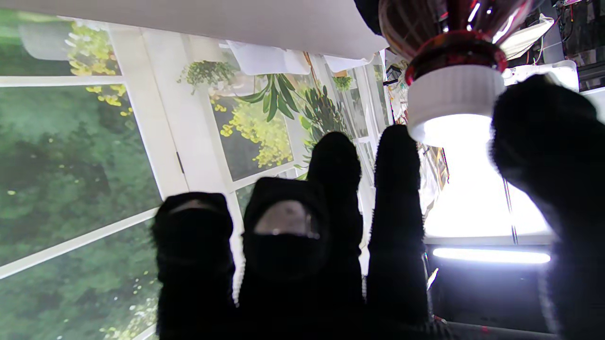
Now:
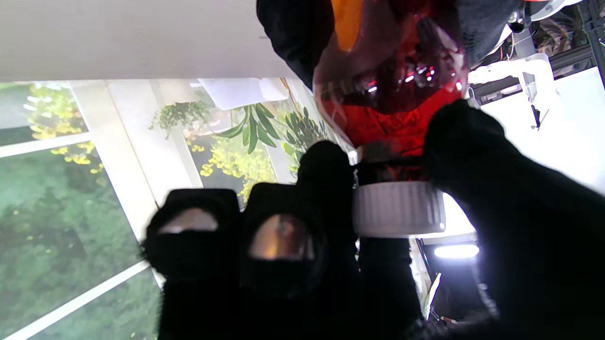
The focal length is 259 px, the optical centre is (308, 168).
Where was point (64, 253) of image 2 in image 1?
[91, 186]
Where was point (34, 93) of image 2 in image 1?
[75, 31]
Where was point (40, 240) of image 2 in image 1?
[70, 170]
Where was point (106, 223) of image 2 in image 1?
[131, 164]
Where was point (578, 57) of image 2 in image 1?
[603, 72]
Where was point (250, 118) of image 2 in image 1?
[272, 87]
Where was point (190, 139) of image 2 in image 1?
[214, 98]
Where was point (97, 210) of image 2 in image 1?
[123, 151]
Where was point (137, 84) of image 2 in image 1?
[169, 36]
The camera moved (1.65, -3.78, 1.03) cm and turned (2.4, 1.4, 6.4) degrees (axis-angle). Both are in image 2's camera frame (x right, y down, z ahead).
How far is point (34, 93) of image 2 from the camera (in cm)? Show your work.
In image 1: (75, 31)
Lens distortion: too large to triangulate
Estimated depth ≈ 33.5 cm
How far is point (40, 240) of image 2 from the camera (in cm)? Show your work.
In image 1: (70, 170)
Lens distortion: too large to triangulate
Estimated depth ≈ 31.5 cm
